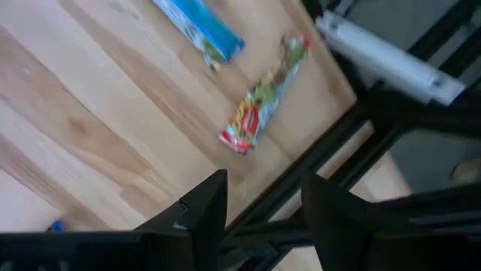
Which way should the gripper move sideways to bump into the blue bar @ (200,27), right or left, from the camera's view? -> left
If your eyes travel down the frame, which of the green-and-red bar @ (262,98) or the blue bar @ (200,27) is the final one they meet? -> the green-and-red bar
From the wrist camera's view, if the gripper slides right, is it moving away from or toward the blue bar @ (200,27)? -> away from
